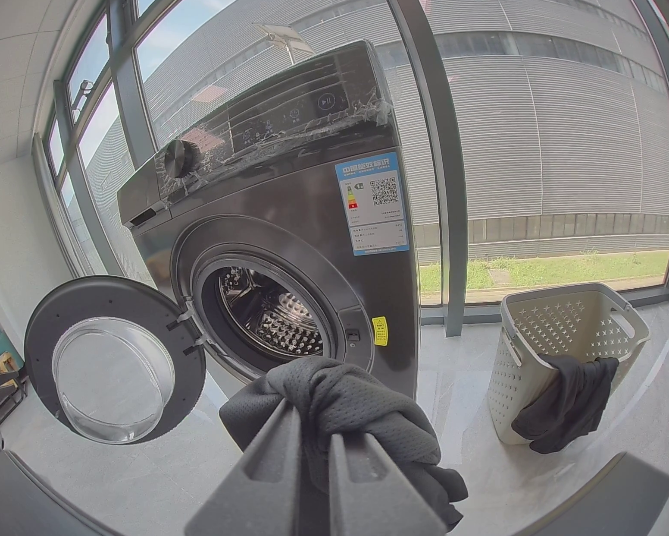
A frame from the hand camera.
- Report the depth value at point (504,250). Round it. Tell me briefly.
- Roughly 84 cm from the viewpoint.
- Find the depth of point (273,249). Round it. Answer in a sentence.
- That's 32 cm.
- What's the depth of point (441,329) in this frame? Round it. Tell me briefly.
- 96 cm, roughly.
